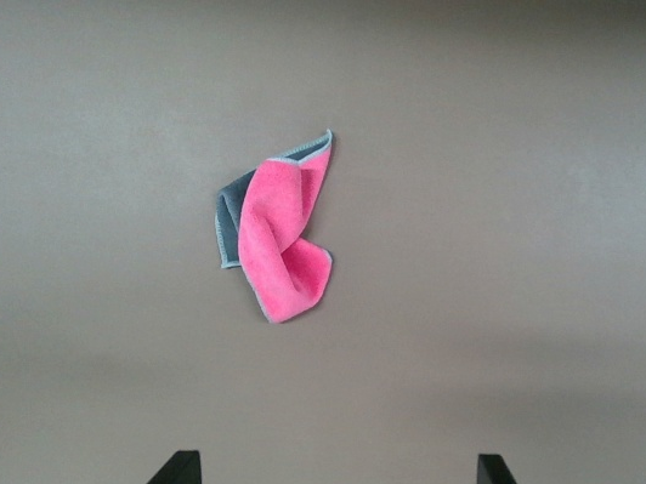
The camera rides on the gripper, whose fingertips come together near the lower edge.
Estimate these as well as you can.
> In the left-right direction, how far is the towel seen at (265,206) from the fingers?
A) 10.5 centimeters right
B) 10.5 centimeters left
B
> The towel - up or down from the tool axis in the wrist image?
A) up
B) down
A
